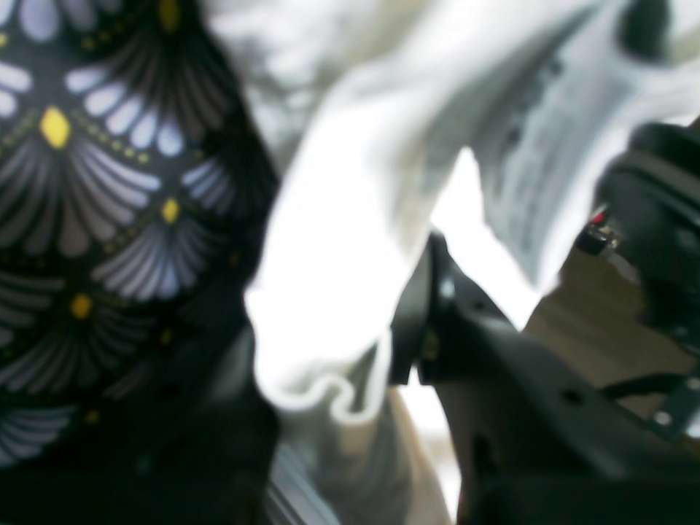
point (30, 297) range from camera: 3.2 in
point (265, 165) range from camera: 4.1 in
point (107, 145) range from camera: 3.0 in
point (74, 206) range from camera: 3.1 in
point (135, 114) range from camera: 3.0 in
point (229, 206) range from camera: 4.1 in
